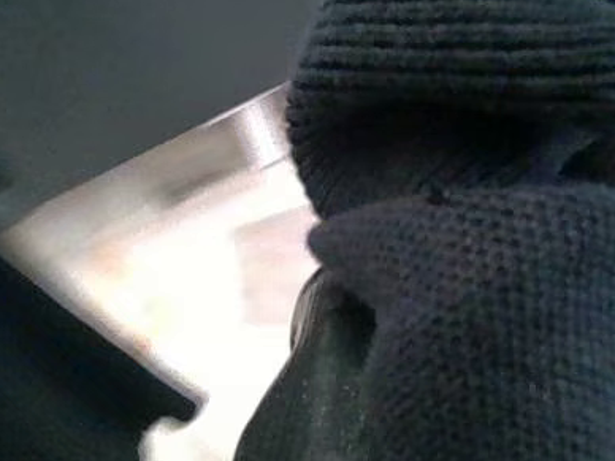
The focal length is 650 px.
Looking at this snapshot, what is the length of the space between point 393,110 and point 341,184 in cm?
1.2

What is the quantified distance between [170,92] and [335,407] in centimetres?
87.0

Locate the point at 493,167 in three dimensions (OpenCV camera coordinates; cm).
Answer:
(1.8, -0.6, 6.0)

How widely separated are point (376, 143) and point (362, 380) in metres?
0.024

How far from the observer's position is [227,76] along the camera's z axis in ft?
3.005

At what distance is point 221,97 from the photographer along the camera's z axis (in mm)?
934

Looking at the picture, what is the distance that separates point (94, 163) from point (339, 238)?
2.910 ft

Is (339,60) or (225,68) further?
(225,68)

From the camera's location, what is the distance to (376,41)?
0.197ft

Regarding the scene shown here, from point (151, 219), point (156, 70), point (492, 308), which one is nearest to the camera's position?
point (492, 308)

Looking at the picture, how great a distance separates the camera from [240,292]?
104.5 centimetres

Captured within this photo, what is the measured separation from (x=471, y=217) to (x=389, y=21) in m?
0.020

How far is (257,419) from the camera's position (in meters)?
0.071

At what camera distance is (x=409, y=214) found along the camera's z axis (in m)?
0.060

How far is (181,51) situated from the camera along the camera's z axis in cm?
86.0

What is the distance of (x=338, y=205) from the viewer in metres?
0.073

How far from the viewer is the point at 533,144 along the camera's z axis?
0.194 ft

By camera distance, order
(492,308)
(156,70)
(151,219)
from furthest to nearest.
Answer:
(151,219) → (156,70) → (492,308)

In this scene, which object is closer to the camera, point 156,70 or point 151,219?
point 156,70

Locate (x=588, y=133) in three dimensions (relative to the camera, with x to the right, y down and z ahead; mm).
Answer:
(26, -9, 58)

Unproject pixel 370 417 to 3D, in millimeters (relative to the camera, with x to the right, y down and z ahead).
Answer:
(6, 17, 59)

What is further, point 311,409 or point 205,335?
point 205,335
